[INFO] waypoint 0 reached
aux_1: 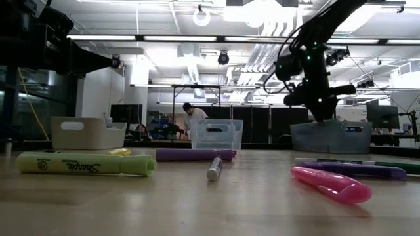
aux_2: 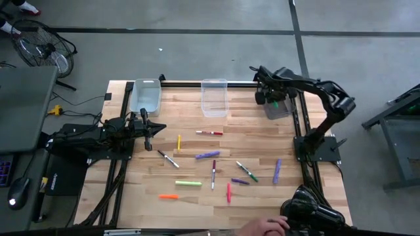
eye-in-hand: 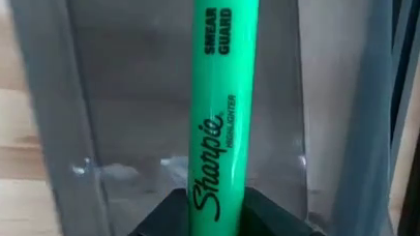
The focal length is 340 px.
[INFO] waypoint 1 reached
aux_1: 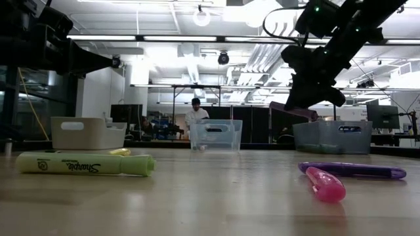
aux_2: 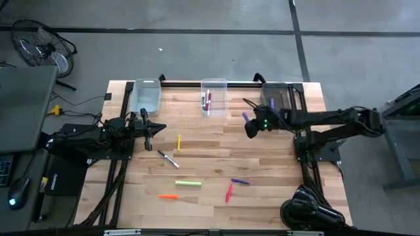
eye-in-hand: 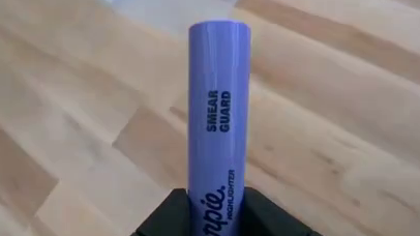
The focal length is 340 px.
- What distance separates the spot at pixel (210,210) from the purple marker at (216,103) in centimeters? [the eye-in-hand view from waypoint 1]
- Straight line: 2.9cm.
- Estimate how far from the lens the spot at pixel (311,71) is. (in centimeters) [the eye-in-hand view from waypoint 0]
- It's about 19.7cm away.
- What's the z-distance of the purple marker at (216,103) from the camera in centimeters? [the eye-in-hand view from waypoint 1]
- Somewhere near 9.1cm.
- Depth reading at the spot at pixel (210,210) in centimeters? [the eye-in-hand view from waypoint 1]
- 8.9cm.
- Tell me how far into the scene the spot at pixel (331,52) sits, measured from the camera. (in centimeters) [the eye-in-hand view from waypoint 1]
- The depth is 21.9cm.
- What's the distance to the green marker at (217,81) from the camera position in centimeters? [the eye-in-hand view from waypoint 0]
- About 8.4cm from the camera.
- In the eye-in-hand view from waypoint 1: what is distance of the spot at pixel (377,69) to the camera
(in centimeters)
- The depth is 20.8cm.
